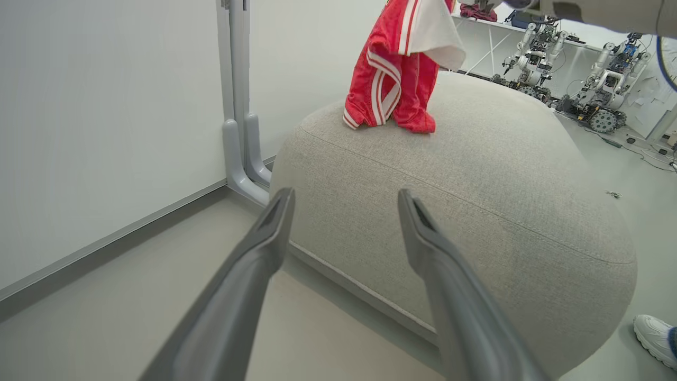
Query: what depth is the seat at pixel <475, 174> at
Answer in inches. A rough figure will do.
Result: 14 in
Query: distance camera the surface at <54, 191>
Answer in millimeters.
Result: 378 mm
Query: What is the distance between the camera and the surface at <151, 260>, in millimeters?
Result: 528 mm
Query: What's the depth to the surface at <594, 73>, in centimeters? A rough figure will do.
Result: 259 cm
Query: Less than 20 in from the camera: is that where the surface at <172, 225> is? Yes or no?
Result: No
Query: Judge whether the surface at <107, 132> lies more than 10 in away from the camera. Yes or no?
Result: Yes
